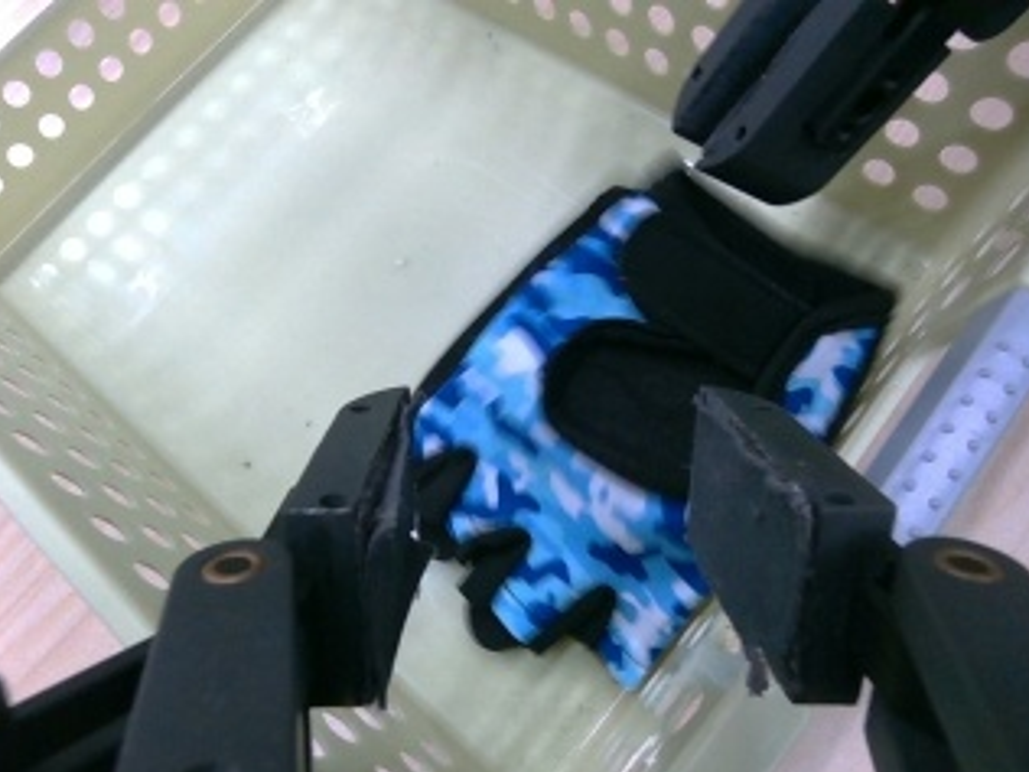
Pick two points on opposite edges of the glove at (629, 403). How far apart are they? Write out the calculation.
True size ~ 12.4 cm
Opposite edges: (469, 614), (759, 233)
Apparent size = sqrt((759 - 469)**2 + (614 - 233)**2) = 479 px
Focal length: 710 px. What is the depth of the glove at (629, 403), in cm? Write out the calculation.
Distance = focal length * true size / apparent size = 710 * 12.4 / 479 = 18.4 cm
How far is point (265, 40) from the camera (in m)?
0.28
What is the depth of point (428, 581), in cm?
19.6
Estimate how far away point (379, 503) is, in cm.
8.1
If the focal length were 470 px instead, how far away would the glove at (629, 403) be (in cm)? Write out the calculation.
Distance = focal length * true size / apparent size = 470 * 12.4 / 479 = 12.2 cm
